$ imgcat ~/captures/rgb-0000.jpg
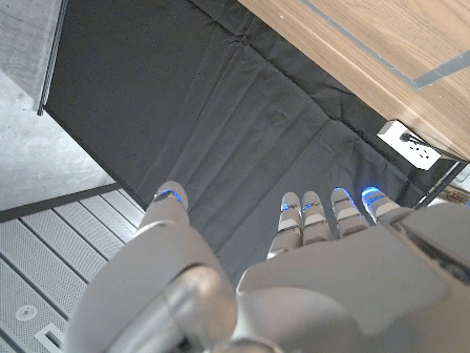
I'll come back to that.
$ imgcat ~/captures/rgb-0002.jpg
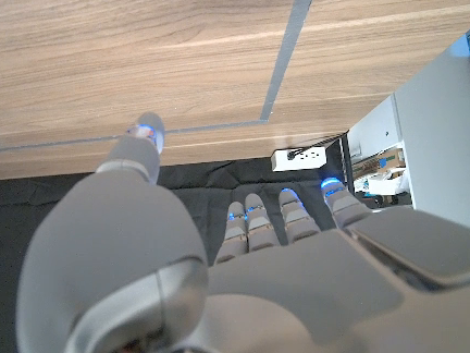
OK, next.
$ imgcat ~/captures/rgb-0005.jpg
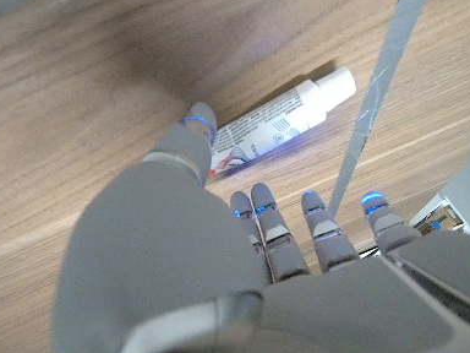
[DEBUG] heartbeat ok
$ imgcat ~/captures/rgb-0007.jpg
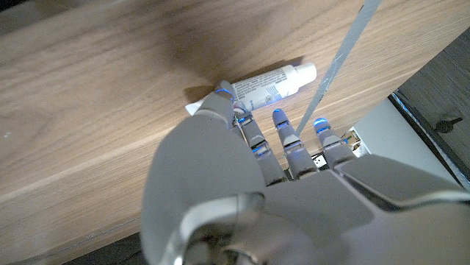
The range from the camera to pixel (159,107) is 14.6 cm.
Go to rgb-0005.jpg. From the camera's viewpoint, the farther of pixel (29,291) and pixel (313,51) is pixel (29,291).
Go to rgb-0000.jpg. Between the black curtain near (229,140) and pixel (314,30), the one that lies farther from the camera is the black curtain near (229,140).
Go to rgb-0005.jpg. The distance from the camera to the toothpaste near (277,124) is 16.7 cm.
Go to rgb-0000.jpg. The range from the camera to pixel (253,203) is 88.8 cm.
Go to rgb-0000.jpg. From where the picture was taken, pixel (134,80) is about 102.0 cm away.
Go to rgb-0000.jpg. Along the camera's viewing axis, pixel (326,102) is 75.4 cm out.
